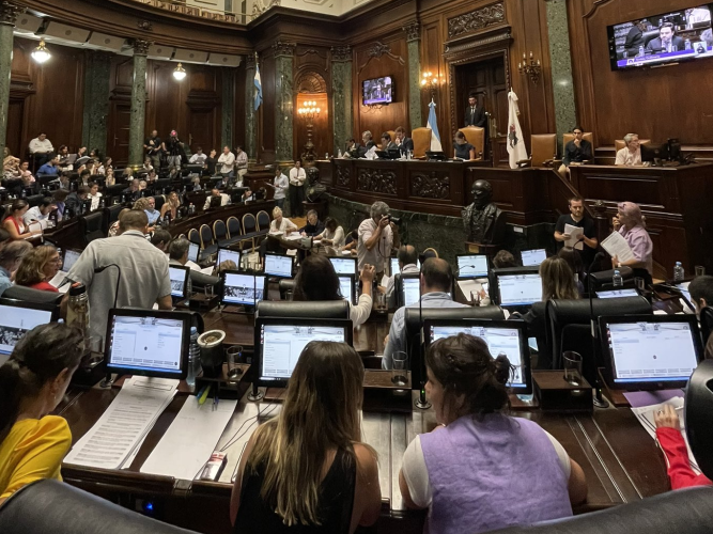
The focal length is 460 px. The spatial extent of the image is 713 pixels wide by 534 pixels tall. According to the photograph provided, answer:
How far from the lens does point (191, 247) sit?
21.1 ft

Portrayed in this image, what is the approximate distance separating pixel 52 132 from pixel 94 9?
4.32 meters

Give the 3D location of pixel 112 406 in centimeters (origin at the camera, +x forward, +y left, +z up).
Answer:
(215, 115, -66)

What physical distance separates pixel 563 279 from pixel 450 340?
1867 mm

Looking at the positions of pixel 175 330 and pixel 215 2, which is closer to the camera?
pixel 175 330

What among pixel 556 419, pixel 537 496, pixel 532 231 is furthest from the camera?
pixel 532 231

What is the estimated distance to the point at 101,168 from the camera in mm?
11788

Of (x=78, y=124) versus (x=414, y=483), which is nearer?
(x=414, y=483)

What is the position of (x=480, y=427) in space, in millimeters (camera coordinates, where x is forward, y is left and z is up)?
(1364, -366, -476)

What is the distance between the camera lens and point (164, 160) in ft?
45.3

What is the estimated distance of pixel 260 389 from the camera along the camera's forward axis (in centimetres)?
234

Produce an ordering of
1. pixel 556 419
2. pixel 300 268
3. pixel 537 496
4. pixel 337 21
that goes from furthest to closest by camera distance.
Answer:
1. pixel 337 21
2. pixel 300 268
3. pixel 556 419
4. pixel 537 496

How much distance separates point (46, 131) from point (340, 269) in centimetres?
1323

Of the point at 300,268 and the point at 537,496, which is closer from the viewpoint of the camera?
the point at 537,496

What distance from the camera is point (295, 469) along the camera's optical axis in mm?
1226

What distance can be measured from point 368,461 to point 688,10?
8.87 meters

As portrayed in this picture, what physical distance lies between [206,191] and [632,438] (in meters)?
10.8

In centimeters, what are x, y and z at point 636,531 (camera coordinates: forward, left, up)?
(67, -40, -38)

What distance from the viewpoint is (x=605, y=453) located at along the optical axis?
5.80 ft

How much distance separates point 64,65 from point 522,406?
54.0 ft

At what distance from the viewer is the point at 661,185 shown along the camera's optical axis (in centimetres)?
618

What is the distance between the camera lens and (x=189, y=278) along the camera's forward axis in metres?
4.36

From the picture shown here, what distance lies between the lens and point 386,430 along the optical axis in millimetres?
1957
